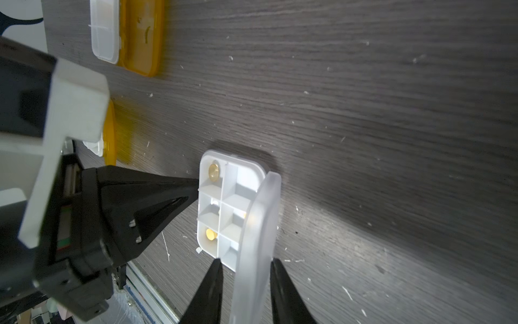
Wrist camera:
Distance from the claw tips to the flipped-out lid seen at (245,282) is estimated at 0.3 inches.
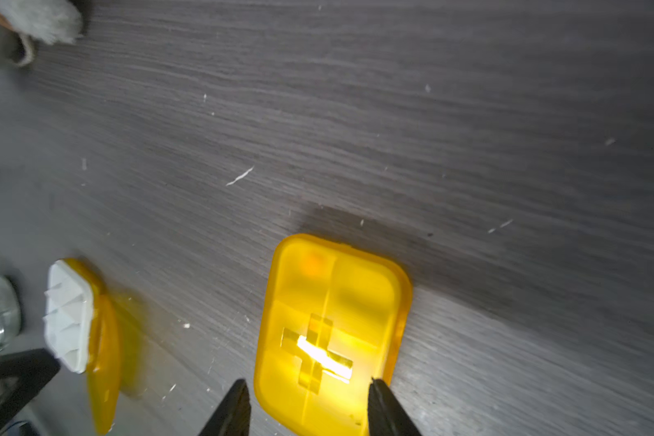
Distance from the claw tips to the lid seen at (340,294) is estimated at 1.6 inches.
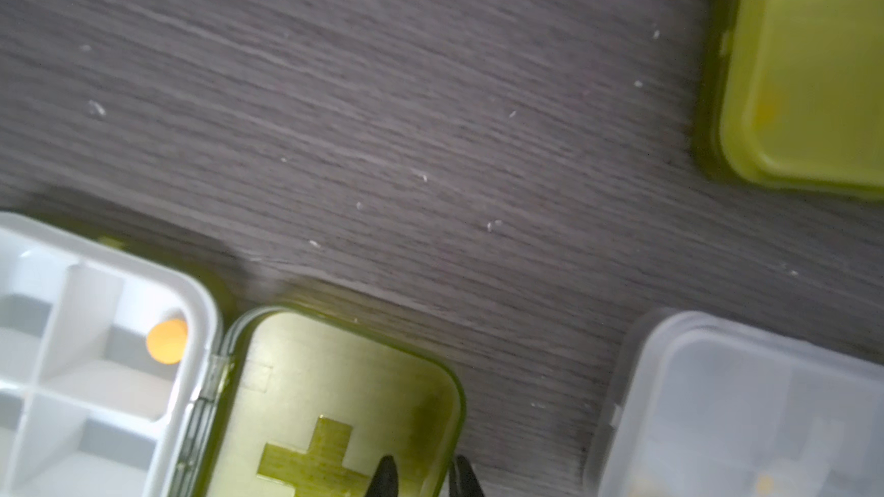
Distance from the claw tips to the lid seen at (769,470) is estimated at 3.6 inches.
